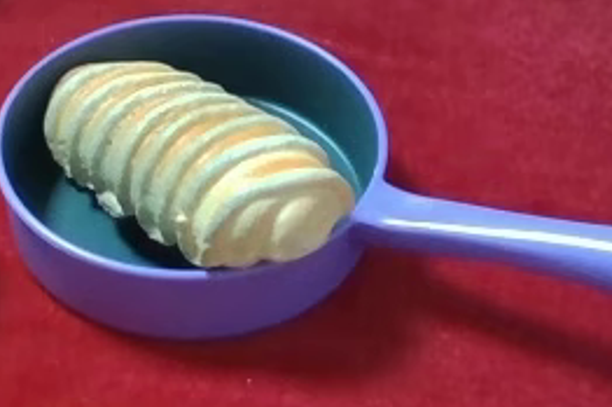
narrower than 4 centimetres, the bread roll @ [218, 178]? No
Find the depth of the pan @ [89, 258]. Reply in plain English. It's 47.6 centimetres away.
